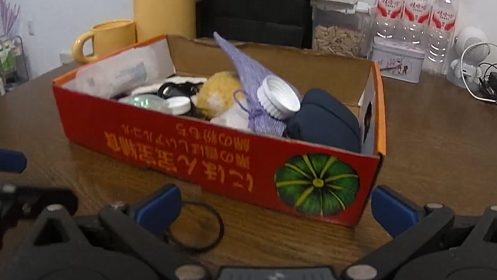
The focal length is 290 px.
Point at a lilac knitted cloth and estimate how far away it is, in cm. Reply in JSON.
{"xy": [251, 70], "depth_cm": 28.3}
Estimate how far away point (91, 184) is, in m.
0.223
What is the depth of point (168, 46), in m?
0.439
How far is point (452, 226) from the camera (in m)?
0.078
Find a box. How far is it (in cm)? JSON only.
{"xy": [231, 163], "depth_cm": 20.8}
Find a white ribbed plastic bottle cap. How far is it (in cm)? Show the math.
Location: (277, 97)
Edges: (263, 81), (292, 114)
Size in pixels = sqrt((292 - 263)^2 + (114 - 81)^2) = 44 px
Actual size: about 3.9 cm
Distance = focal length * actual size / size in pixels = 290 * 3.9 / 44 = 25.7 cm
